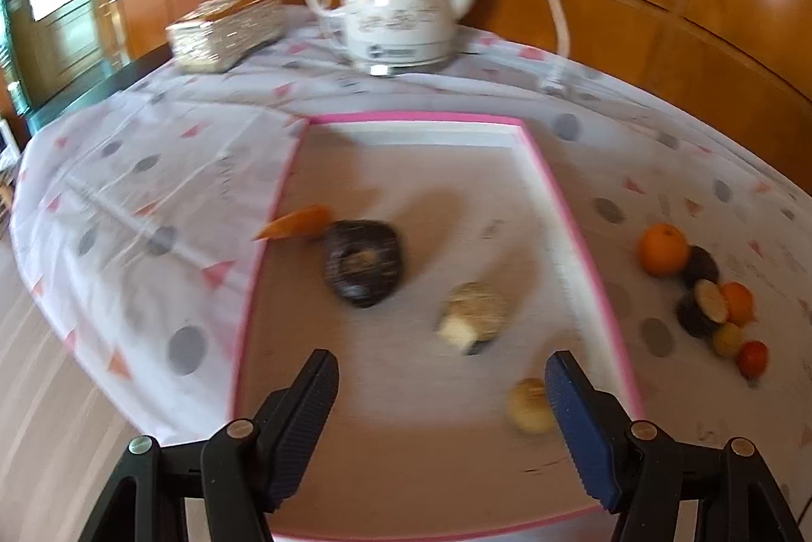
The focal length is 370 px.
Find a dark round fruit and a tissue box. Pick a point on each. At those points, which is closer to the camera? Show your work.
Dark round fruit: at (361, 251), depth: about 19.6 cm
Tissue box: at (212, 38), depth: about 38.0 cm
Comparison: 19.6 < 38.0
Closer: dark round fruit
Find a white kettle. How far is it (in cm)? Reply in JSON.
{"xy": [401, 8], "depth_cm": 35.5}
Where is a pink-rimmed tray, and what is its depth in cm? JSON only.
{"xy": [418, 457], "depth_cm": 15.6}
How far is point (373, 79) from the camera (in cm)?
39.1
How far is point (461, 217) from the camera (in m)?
0.261
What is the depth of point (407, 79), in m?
0.407
